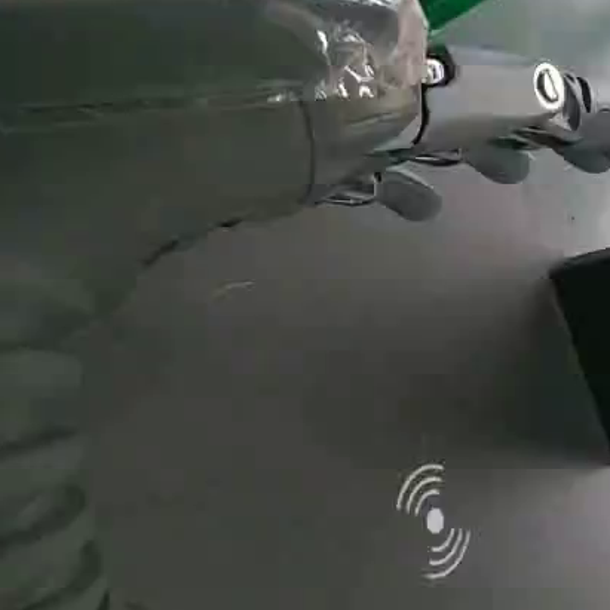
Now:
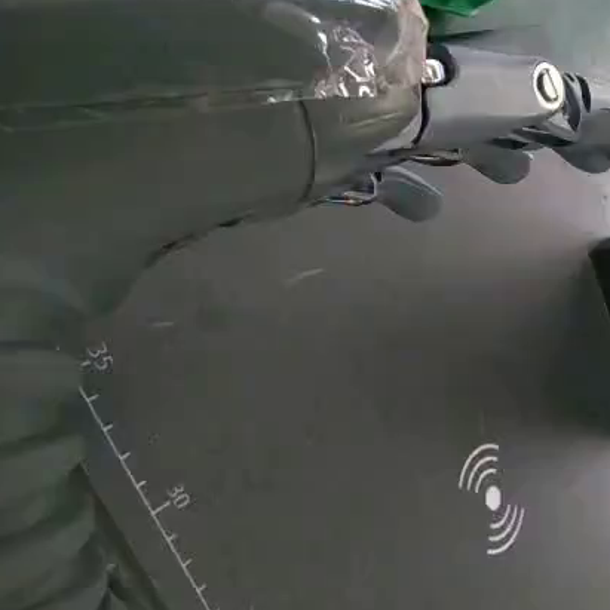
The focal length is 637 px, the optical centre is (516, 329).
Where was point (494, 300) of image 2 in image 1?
[443, 318]
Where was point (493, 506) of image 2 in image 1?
[435, 529]
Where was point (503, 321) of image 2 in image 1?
[453, 339]
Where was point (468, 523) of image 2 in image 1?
[405, 546]
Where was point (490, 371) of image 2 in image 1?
[436, 389]
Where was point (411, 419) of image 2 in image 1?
[345, 436]
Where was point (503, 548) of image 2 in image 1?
[445, 572]
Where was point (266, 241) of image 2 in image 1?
[188, 252]
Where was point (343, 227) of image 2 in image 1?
[275, 241]
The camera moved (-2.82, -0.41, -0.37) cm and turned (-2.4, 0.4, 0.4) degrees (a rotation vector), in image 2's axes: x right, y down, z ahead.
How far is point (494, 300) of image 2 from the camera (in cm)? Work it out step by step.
In image 1: (443, 318)
Lens distortion: small
With the camera's turn undone = (443, 318) rotated by (2.4, -0.4, -0.4) degrees = (438, 292)
Parallax in x = 438 - 494 = -56 px
Pixels from centre = 438 - 516 = -78 px
Depth = (focal length × move right - pixels from centre × move ahead) / parallax = (637 × (-2.82) - (-78) × (-0.37)) / (-56) = (-1796.34 - 28.86) / (-56) = -1825.2 / (-56) = 32.6 cm
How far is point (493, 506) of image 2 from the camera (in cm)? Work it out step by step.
In image 1: (435, 529)
Lens distortion: small
With the camera's turn undone = (435, 529) rotated by (2.4, -0.4, -0.4) degrees = (433, 501)
Parallax in x = 433 - 493 = -60 px
Pixels from centre = 433 - 516 = -83 px
Depth = (focal length × move right - pixels from centre × move ahead) / parallax = (637 × (-2.82) - (-83) × (-0.37)) / (-60) = (-1796.34 - 30.71) / (-60) = -1827.05 / (-60) = 30.5 cm
